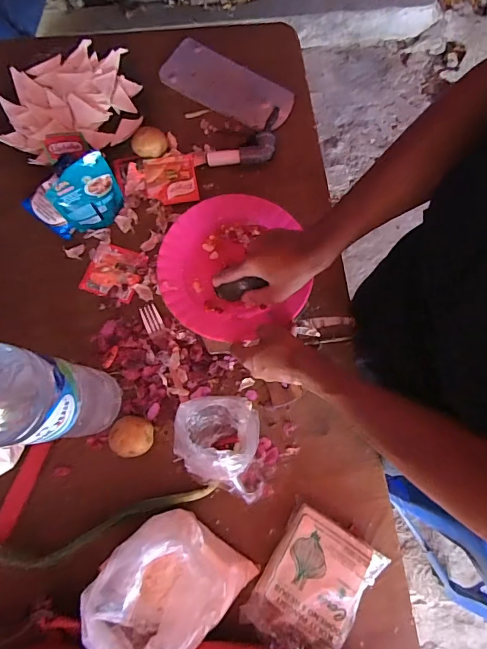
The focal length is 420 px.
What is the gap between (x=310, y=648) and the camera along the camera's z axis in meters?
0.50

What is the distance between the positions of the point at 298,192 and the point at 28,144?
1.435 ft

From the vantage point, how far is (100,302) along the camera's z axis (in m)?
0.65

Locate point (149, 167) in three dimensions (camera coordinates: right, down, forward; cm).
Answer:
(-14.9, -26.0, 68.2)

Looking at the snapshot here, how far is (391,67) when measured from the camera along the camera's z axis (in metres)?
1.65

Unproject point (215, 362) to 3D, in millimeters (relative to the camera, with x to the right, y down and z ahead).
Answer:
(-36, 49, 627)

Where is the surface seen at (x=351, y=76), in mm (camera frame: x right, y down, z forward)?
(450, -1038, 1626)

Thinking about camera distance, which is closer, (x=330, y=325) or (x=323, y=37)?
(x=330, y=325)

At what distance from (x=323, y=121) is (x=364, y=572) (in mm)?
1566

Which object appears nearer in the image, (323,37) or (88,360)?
(88,360)

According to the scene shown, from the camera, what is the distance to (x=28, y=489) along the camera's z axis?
0.60 m

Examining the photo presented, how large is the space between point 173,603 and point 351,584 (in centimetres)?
20.8

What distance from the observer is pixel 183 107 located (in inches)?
28.21

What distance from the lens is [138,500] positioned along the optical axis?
60.1 cm

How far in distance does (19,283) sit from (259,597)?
53.7cm

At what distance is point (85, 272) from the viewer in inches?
26.19

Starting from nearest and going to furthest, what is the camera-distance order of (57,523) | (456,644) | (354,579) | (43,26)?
(354,579) → (57,523) → (456,644) → (43,26)

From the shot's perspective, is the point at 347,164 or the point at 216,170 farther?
the point at 347,164

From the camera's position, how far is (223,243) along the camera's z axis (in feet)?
2.11

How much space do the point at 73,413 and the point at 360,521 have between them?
390 millimetres

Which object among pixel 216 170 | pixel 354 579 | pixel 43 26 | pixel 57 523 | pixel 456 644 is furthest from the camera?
pixel 43 26

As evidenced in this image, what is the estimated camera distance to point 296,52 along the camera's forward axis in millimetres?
727

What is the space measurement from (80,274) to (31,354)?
288mm
